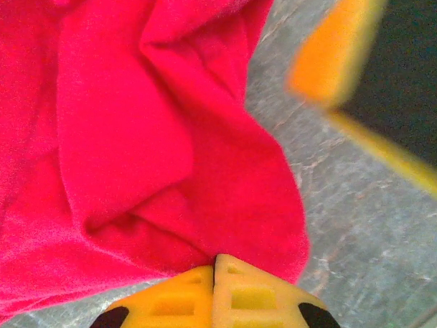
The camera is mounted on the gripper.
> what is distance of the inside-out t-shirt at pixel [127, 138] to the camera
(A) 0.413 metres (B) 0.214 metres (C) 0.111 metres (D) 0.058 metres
C
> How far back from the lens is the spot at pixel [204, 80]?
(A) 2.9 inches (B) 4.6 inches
B
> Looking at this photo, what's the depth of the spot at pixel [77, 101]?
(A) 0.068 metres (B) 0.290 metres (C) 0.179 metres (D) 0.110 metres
D
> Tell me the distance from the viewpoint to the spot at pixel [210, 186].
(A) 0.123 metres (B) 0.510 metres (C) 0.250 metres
A
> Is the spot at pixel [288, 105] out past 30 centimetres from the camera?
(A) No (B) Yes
A
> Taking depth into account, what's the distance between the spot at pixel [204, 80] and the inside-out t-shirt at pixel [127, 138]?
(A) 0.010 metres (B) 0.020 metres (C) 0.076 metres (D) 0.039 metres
D
